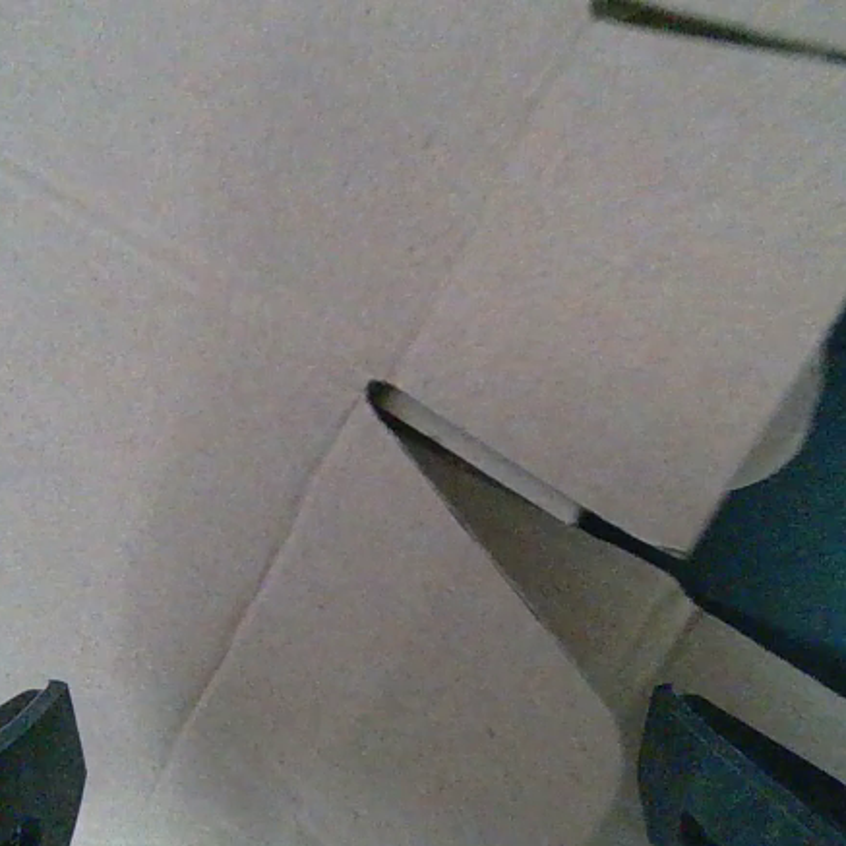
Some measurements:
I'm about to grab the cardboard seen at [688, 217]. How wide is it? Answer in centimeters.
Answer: 4.1 centimeters
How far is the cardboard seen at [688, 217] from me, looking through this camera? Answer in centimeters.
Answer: 8.7 centimeters
